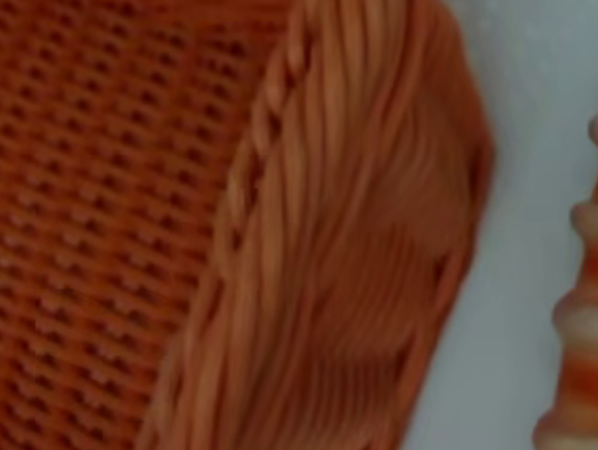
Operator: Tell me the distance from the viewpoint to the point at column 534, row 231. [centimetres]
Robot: 28.1 centimetres.
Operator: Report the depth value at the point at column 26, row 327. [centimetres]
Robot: About 35.3 centimetres from the camera.
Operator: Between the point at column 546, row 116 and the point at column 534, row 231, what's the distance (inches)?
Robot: The distance is about 1.0 inches.
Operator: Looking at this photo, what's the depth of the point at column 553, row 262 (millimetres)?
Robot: About 278 millimetres from the camera.
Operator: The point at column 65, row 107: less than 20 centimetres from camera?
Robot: no
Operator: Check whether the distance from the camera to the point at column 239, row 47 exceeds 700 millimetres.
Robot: no
